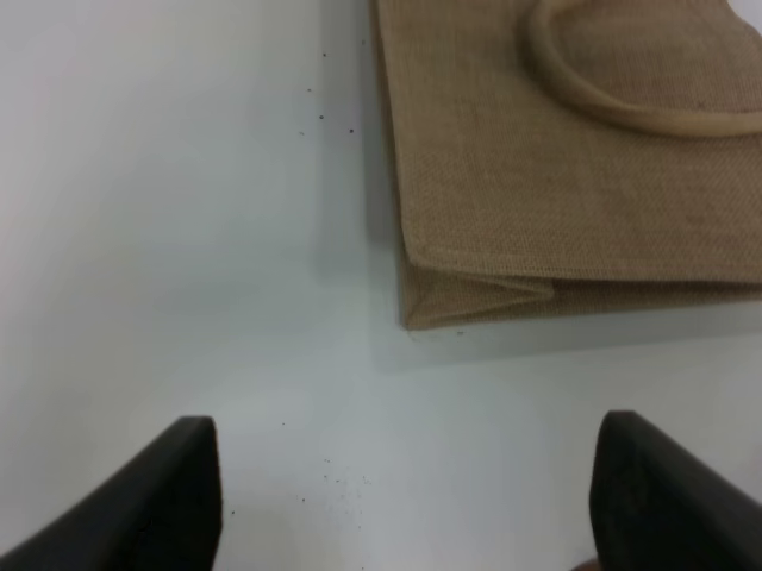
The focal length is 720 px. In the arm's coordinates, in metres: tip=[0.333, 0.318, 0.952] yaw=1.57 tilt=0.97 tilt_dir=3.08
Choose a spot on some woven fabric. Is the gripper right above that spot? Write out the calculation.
Woven fabric: pixel (541, 208)
Spot straight below the gripper: below the picture
Gap right in the picture: about 0.091 m
Gap up in the picture: about 0.193 m
Picture right, in the arm's axes = (cos(yaw), sin(yaw)) = (cos(1.57), sin(1.57)) = (0.001, 1.000)
Picture up, in the arm's axes = (-sin(yaw), cos(yaw)) = (-1.000, 0.001)
Move = gap right * picture right + gap up * picture up = 0.091 * (0.001, 1.000) + 0.193 * (-1.000, 0.001) = (-0.193, 0.091) m
Target = tip + move = (0.333, 0.318) + (-0.193, 0.091) = (0.140, 0.409) m
Distance to move = sqrt((-0.193)^2 + 0.091^2) = 0.213 m
Lined up (within 0.02 m)? 0.213 >= 0.02, so no
